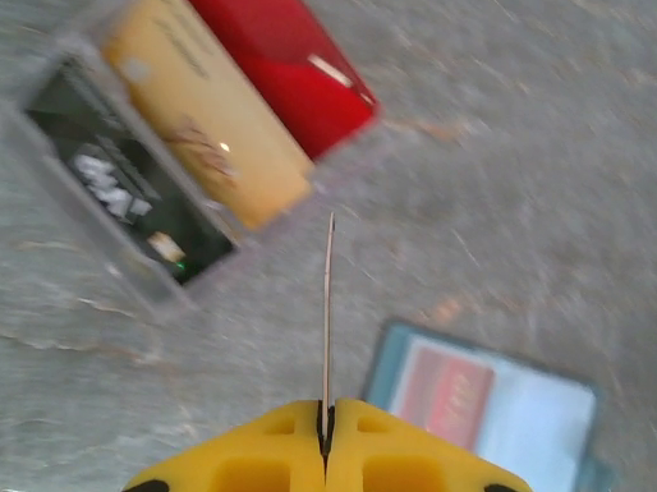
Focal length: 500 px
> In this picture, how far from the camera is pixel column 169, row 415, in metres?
~0.230 metres.
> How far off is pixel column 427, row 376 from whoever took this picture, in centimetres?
~26.9 centimetres.
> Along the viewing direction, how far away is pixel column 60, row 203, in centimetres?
~21.3 centimetres.
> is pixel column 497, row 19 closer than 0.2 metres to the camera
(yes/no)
No.
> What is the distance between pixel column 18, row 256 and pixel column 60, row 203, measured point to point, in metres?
~0.028 metres.
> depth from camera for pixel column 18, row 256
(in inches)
~8.2 inches.
